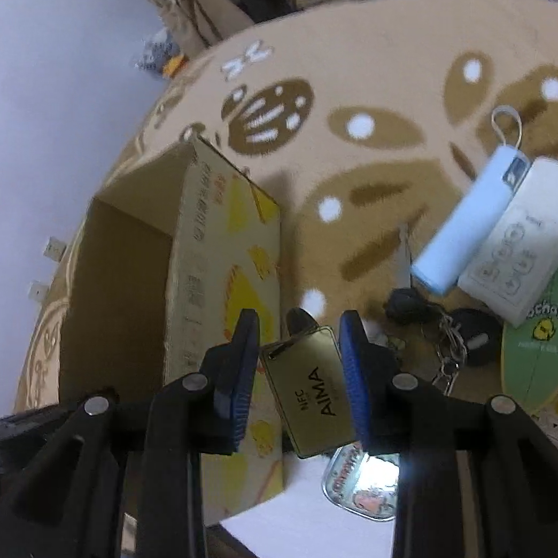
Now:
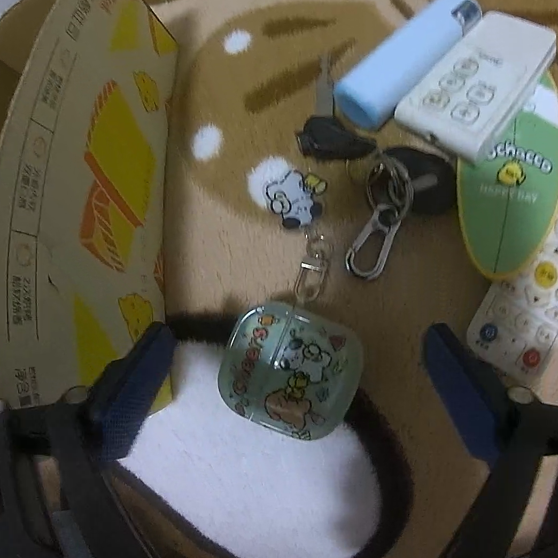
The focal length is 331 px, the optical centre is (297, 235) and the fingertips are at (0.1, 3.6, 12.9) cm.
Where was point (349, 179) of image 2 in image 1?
[423, 337]
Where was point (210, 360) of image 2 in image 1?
[317, 466]
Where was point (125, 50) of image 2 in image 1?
[239, 231]
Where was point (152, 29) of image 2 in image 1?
[256, 201]
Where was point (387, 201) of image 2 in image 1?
[449, 356]
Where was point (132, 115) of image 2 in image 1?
[252, 288]
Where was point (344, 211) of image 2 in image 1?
[419, 363]
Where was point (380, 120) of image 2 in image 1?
[445, 291]
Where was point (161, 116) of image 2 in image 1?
[273, 279]
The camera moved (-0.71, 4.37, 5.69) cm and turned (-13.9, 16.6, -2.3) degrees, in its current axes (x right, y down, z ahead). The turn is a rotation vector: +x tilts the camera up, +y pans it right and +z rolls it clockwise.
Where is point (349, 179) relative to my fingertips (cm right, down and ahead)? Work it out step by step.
Match in image 1: (423, 337)
Lens distortion: too large to triangulate
Estimated depth: about 15.5 cm
Right of the camera = (x - centre x) * depth / focal length = (349 - 297) * 15.5 / 331 = 2.4 cm
Down from the camera = (y - centre y) * depth / focal length = (179 - 235) * 15.5 / 331 = -2.6 cm
From the fingertips = (right, down, depth) - fingertips = (2.4, -2.6, 15.5) - (0.1, 3.6, 12.9) = (2.3, -6.2, 2.6) cm
Between the fingers? no
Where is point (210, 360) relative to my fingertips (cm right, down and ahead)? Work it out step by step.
Match in image 1: (317, 466)
Lens distortion: too large to triangulate
Estimated depth: about 15.4 cm
Right of the camera: about -4.4 cm
Down from the camera: about 6.3 cm
From the fingertips = (right, down, depth) - fingertips = (-4.4, 6.3, 15.4) - (0.1, 3.6, 12.9) = (-4.5, 2.7, 2.5) cm
Between the fingers? no
